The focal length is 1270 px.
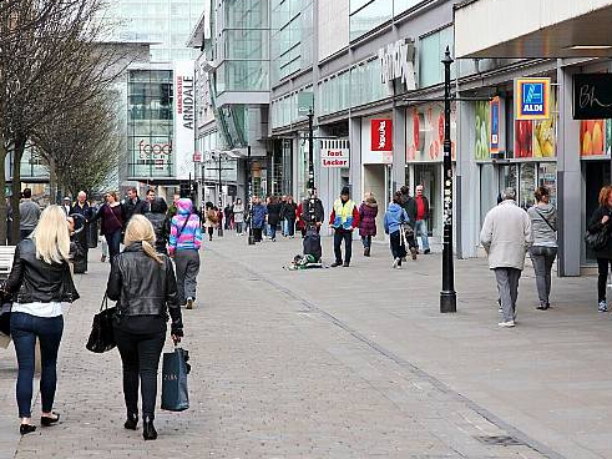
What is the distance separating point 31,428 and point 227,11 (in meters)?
62.0

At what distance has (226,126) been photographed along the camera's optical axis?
76062mm

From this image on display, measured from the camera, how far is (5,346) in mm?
10737

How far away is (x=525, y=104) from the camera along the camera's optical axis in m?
24.0

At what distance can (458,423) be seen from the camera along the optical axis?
989 centimetres

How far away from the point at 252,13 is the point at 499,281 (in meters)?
53.6

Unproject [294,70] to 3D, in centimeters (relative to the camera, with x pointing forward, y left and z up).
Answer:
(5926, 52, 742)

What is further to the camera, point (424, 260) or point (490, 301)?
point (424, 260)

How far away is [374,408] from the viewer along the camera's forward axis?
10515 mm

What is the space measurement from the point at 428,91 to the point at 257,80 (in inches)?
1370

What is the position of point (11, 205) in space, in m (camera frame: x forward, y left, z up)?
(29.74, 6.89, 0.57)

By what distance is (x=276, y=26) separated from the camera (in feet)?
215

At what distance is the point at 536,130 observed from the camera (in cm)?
2699

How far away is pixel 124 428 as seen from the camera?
9418mm

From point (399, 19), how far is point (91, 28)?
8.90 m

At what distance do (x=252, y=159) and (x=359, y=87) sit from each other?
31.2 m

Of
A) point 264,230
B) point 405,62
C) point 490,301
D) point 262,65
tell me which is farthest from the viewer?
point 262,65

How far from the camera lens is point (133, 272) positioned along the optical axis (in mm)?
9154

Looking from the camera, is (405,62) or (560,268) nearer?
(560,268)

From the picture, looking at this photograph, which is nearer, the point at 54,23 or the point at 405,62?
the point at 54,23

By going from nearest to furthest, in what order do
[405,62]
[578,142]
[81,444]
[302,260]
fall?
[81,444] → [578,142] → [302,260] → [405,62]

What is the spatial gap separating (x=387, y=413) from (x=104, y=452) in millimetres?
2656

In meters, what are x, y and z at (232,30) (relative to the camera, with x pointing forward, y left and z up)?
(69.44, 4.02, 10.87)
